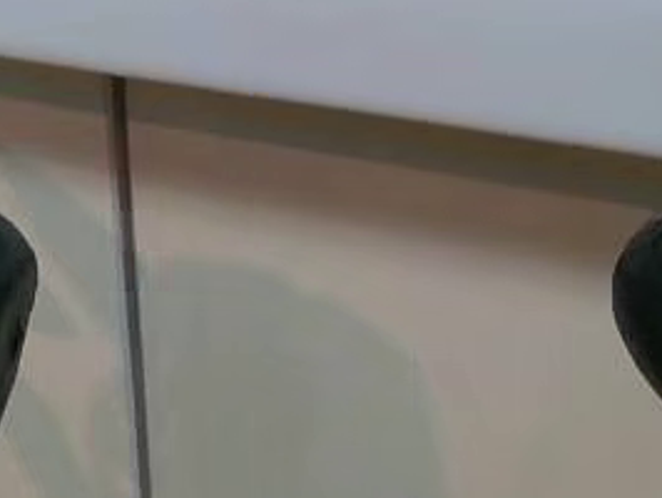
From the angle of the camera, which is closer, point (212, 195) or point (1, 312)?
point (1, 312)

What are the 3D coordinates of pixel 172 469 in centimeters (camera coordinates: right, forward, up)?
(-4.3, 26.6, -5.9)

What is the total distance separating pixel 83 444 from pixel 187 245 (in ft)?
0.265

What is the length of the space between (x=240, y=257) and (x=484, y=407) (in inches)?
2.48

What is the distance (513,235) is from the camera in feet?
0.643

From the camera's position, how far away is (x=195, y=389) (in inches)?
9.77

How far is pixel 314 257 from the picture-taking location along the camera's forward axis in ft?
0.709

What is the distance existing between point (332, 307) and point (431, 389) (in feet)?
0.094

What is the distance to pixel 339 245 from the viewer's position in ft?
0.695

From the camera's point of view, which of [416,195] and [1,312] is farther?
[416,195]

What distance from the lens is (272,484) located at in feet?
0.841

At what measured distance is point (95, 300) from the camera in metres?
0.244

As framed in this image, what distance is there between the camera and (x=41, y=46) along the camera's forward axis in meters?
0.198

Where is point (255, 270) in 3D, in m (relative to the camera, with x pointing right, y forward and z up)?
(-0.018, 0.223, -0.005)

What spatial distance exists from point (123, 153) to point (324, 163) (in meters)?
0.051

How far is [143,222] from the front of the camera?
226 mm

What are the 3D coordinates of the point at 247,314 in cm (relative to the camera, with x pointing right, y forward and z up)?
(-2.0, 23.1, -1.5)

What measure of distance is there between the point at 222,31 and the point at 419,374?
89 mm

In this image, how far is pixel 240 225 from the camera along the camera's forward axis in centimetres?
21.7

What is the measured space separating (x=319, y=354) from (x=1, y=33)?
100 millimetres
